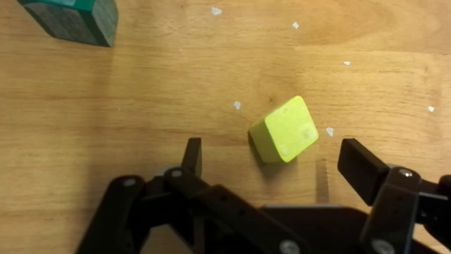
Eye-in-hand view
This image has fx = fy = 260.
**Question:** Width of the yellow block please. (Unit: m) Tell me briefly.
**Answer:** The yellow block: about 0.040 meters.

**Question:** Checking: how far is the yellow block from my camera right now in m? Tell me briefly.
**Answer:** Roughly 0.146 meters from the viewpoint.

